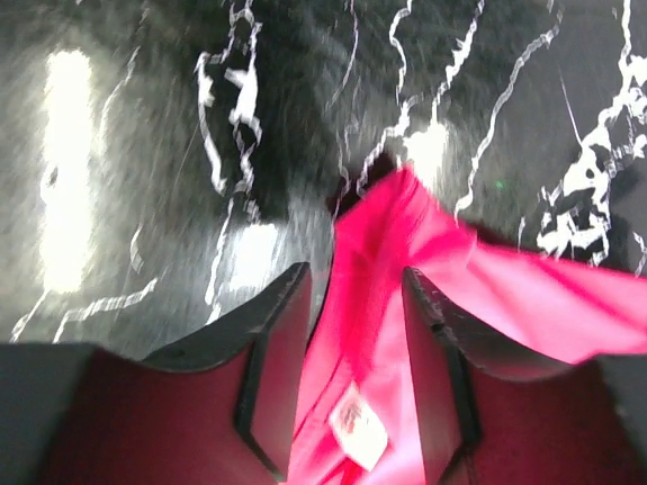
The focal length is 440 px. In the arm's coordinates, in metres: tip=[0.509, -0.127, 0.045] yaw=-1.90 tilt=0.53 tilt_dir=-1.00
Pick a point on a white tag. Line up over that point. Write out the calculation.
White tag: pixel (358, 429)
Spot straight below the gripper: (331, 236)
Gap right in the picture: about 0.008 m
Gap up in the picture: about -0.098 m
Picture right, in the arm's axes = (cos(yaw), sin(yaw)) = (cos(-1.90), sin(-1.90)) = (-0.323, -0.946)
Picture up, in the arm's axes = (-sin(yaw), cos(yaw)) = (0.946, -0.323)
Move = gap right * picture right + gap up * picture up = 0.008 * (-0.323, -0.946) + (-0.098) * (0.946, -0.323) = (-0.095, 0.024) m
Target = tip + move = (0.509, -0.127) + (-0.095, 0.024) = (0.414, -0.103) m
Length of the move = sqrt((-0.095)^2 + 0.024^2) = 0.098 m
Lined up to begin with (within 0.02 m)? 0.098 >= 0.02, so no
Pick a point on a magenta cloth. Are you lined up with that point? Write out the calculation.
Magenta cloth: pixel (574, 311)
Spot straight below the gripper: (331, 236)
Gap right in the picture: about 0.134 m
Gap up in the picture: about -0.065 m
Picture right, in the arm's axes = (cos(yaw), sin(yaw)) = (cos(-1.90), sin(-1.90)) = (-0.323, -0.946)
Picture up, in the arm's axes = (-sin(yaw), cos(yaw)) = (0.946, -0.323)
Move = gap right * picture right + gap up * picture up = 0.134 * (-0.323, -0.946) + (-0.065) * (0.946, -0.323) = (-0.105, -0.106) m
Target = tip + move = (0.509, -0.127) + (-0.105, -0.106) = (0.404, -0.233) m
Length of the move = sqrt((-0.105)^2 + (-0.106)^2) = 0.149 m
Lined up (within 0.02 m)? 0.149 >= 0.02, so no
